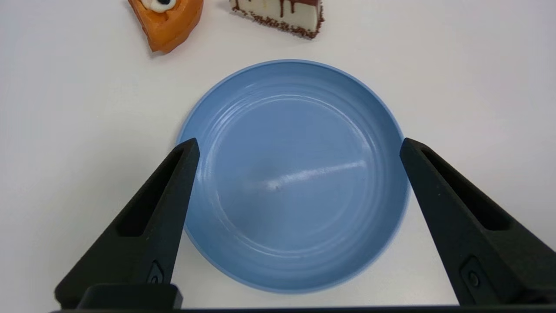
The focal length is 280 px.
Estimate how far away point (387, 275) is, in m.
0.235
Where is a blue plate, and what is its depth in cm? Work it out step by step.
Pixel: (298, 201)
Opposite edges: (284, 60), (304, 291)
Size in the image = √((304 − 284)² + (291 − 60)²) = 232 px
True size ≈ 20.0 cm
Depth = focal length × true size / size in the image = 280 × 20.0 / 232 = 24.1 cm
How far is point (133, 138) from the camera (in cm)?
27.3
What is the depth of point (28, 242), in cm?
24.8
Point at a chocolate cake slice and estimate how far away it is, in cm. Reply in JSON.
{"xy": [294, 15], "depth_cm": 27.6}
